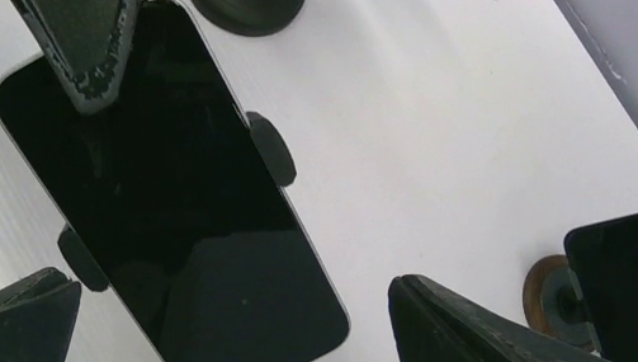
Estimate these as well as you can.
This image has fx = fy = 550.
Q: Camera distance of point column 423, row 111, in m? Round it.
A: Around 0.54 metres.
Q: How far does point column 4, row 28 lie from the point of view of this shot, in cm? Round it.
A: It's roughly 39 centimetres from the lens.
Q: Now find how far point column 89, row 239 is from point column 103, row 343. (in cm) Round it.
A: Somewhere around 22 centimetres.
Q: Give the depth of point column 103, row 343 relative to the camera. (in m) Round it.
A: Estimated at 0.37 metres.
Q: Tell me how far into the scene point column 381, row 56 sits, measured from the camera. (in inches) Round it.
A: 21 inches.
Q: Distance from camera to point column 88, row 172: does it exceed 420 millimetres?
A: No
